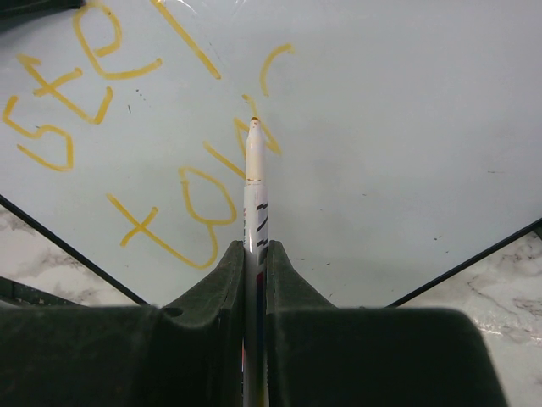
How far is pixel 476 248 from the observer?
0.744 feet

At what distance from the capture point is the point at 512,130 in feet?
0.63

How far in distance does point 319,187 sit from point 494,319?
175 mm

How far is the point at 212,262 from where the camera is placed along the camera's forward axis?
0.786 feet

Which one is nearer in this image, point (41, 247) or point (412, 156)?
point (412, 156)

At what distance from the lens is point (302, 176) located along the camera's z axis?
210mm

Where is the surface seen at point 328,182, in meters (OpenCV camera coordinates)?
(0.035, -0.014, 0.211)

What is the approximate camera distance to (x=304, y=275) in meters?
0.24

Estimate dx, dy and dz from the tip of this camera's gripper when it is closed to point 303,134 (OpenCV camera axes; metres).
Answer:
(0.024, -0.062, 0.050)

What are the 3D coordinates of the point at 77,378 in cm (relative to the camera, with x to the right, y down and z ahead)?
(-1.8, 1.6, 3.1)

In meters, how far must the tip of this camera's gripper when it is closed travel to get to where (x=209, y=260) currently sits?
0.10

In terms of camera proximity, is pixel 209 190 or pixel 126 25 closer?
pixel 126 25

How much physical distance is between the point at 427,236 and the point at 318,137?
0.335 ft

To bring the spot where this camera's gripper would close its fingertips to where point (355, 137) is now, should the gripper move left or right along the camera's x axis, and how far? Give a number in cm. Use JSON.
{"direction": "right", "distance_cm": 5.5}

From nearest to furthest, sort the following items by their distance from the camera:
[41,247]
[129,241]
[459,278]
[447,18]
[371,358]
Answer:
[371,358] < [447,18] < [129,241] < [459,278] < [41,247]

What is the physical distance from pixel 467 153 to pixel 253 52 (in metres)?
0.14

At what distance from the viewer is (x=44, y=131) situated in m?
0.21

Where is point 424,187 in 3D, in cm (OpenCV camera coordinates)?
(9.6, -1.1, 20.9)

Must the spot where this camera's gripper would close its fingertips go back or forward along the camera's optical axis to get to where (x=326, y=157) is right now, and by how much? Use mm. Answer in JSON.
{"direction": "forward", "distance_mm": 55}

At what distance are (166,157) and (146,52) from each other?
61 millimetres

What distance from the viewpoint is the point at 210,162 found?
0.687 feet

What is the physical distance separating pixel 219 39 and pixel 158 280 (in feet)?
0.56

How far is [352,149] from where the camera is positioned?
201 mm

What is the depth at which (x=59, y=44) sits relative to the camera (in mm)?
185

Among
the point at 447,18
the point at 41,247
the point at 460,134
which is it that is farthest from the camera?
the point at 41,247

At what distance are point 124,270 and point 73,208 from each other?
5.7 centimetres
